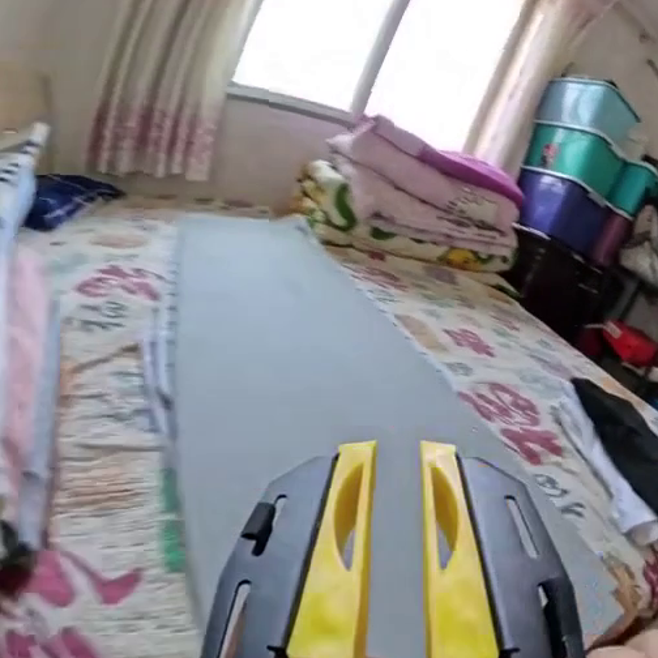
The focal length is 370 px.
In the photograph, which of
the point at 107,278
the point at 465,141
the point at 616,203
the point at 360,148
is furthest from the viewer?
the point at 465,141

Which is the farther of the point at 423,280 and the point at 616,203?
the point at 616,203

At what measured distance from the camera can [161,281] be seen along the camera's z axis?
0.787 m

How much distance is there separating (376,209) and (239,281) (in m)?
0.676

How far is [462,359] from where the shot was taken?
80.0 centimetres

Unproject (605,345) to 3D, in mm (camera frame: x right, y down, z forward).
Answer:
(1529, -1, 1698)

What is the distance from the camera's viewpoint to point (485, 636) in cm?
4.7

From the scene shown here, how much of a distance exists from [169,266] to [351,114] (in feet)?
5.082

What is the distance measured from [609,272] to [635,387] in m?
0.739

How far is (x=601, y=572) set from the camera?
29.4 centimetres

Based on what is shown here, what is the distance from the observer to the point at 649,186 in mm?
1562

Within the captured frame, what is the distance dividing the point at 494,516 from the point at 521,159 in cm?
237.1

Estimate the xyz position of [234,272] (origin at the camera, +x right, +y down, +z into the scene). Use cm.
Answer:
(-22.5, -14.0, 88.3)

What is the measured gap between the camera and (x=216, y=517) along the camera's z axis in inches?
11.60

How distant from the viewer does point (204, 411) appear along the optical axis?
1.390 ft

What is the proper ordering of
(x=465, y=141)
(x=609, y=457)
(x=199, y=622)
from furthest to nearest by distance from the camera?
1. (x=465, y=141)
2. (x=609, y=457)
3. (x=199, y=622)

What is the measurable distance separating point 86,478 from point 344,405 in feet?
1.083

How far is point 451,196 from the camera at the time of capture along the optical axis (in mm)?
1403

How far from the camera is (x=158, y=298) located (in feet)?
2.348

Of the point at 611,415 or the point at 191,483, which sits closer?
the point at 191,483

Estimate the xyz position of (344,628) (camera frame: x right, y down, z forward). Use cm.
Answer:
(0.1, 5.5, 5.3)

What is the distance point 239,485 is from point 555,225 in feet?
6.556

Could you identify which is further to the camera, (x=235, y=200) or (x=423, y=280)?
(x=235, y=200)
